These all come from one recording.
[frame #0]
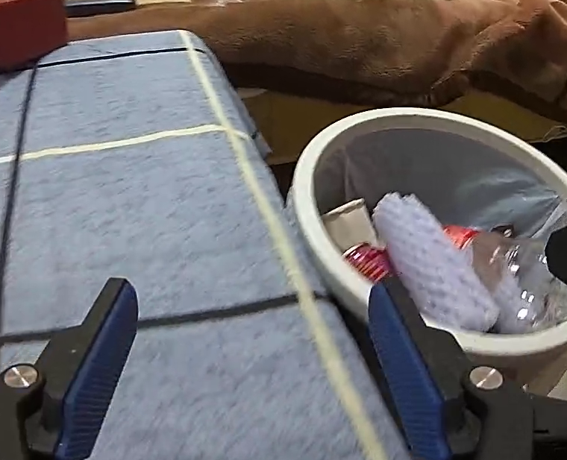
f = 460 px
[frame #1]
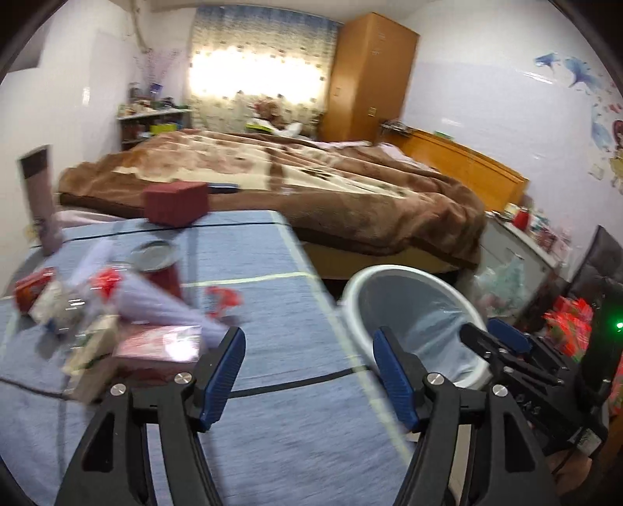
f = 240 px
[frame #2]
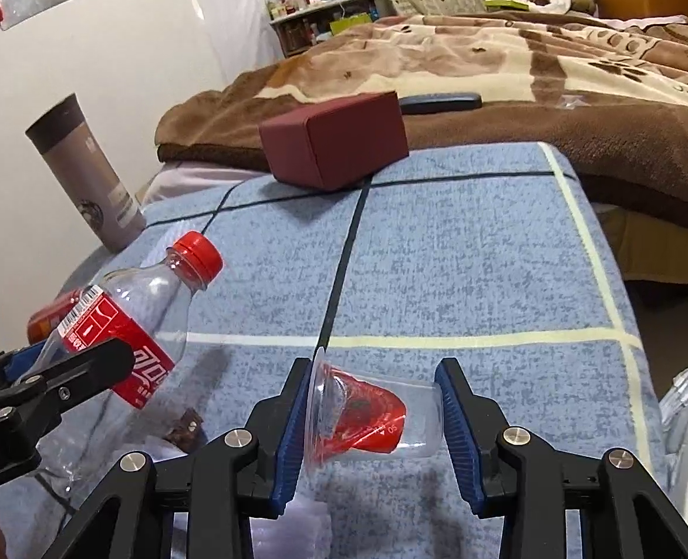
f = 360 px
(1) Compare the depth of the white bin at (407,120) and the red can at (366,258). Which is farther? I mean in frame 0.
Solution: white bin
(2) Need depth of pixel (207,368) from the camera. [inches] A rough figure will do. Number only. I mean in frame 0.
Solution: 8
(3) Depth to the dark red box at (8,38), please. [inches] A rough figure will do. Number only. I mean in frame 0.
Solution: 14
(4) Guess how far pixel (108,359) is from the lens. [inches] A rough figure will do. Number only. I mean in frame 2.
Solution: 5
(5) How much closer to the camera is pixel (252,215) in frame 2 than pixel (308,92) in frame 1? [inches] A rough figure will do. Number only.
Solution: 70
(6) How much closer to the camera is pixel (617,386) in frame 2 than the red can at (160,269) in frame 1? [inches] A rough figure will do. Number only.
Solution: 2
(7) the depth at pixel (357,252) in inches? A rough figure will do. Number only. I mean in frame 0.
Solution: 12
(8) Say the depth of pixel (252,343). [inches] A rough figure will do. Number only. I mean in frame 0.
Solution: 8
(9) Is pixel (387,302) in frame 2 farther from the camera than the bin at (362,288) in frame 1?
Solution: no
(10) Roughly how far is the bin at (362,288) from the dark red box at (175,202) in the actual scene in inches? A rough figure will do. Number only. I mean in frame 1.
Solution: 13
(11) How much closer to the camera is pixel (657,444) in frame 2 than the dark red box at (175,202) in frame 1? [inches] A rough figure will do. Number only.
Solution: 9
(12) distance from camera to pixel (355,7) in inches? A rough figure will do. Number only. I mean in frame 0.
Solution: 27
